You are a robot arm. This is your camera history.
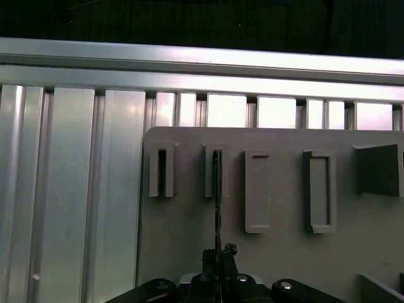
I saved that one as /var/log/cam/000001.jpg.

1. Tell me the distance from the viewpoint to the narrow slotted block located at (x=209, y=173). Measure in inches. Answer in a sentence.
The narrow slotted block located at (x=209, y=173) sits about 7.0 inches away.
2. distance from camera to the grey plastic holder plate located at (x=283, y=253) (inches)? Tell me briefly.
Somewhere near 7.3 inches.
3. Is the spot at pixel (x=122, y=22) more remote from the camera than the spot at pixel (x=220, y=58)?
Yes.
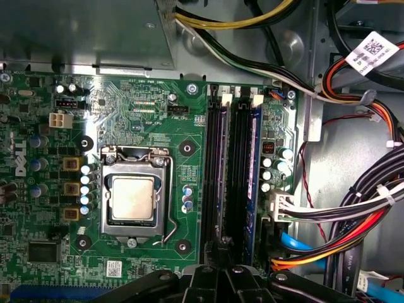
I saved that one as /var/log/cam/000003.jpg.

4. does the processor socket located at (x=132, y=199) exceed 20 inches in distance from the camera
No.
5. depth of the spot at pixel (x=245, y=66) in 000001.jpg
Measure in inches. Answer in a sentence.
It's 7.8 inches away.
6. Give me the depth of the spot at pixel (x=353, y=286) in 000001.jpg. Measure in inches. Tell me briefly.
About 7.3 inches.
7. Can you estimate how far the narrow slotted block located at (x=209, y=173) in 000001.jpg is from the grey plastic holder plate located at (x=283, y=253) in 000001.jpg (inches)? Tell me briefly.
About 3.2 inches apart.
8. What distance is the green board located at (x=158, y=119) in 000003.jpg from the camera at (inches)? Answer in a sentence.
The green board located at (x=158, y=119) in 000003.jpg sits about 7.2 inches away.
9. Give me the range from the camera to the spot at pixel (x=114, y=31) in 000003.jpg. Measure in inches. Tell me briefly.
Roughly 4.9 inches.
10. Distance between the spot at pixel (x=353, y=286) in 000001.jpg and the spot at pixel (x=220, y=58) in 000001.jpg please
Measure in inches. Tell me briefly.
Straight line: 7.9 inches.
